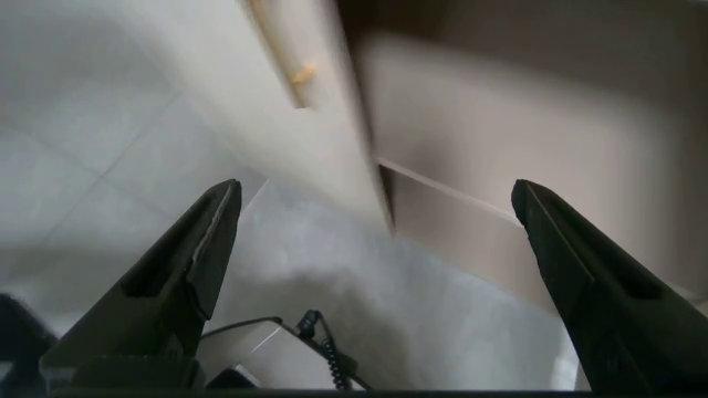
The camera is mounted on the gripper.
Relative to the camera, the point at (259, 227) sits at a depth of 97.8 centimeters.
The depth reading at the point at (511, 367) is 71.6 centimeters.
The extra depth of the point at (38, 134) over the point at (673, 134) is 9.7 centimeters.
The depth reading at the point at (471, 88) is 52.7 centimeters.
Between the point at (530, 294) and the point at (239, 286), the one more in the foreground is the point at (530, 294).
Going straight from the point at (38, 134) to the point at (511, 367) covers 91.3 centimeters.
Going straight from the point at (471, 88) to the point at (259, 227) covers 66.5 centimeters.
